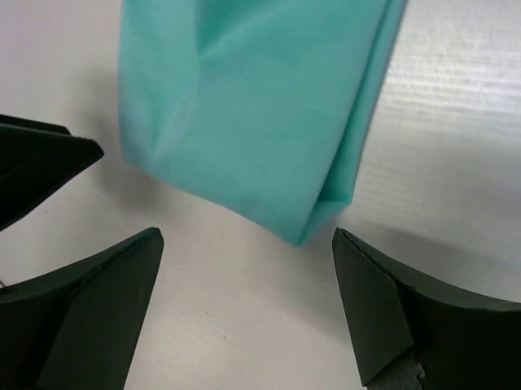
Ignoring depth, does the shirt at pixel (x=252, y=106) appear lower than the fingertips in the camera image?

No.

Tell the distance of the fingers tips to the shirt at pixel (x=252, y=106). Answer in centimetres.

I'd put it at 10.4 cm.

